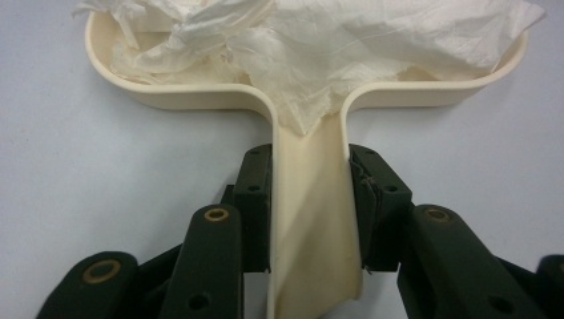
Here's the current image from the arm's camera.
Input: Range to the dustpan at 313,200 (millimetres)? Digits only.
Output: 94
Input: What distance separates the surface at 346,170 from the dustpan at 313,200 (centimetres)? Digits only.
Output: 1.4
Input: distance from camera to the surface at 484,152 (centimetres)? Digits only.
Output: 12.2
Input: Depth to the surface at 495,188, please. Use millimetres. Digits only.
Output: 116
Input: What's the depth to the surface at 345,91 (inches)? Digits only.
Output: 3.9
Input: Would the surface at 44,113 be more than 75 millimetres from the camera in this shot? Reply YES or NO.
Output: YES
